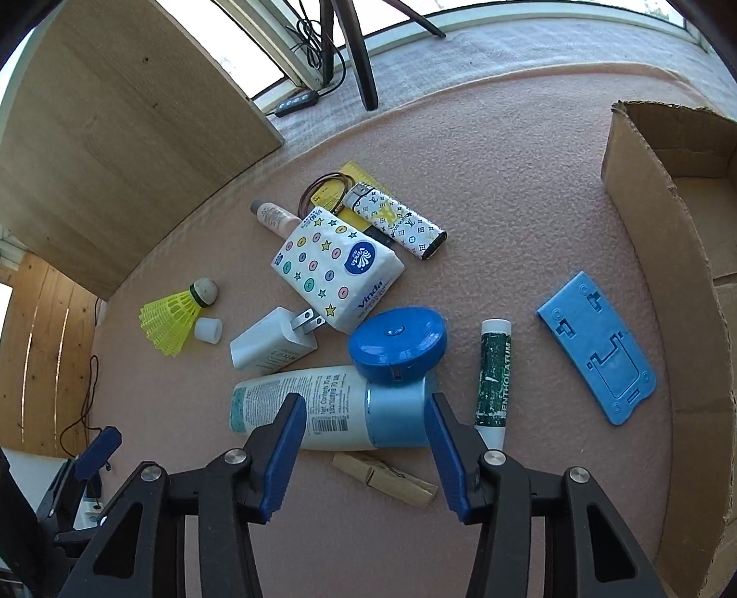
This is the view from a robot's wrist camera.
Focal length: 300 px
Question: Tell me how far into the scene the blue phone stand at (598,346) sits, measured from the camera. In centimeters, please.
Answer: 10.6 cm

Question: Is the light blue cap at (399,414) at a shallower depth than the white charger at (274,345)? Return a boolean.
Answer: True

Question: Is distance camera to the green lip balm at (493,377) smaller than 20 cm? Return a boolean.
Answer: True

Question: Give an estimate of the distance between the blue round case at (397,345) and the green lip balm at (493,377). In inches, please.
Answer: 1.8 in

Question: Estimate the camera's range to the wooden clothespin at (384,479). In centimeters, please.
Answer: 13.3 cm

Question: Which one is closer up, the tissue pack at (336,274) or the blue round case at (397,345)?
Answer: The blue round case

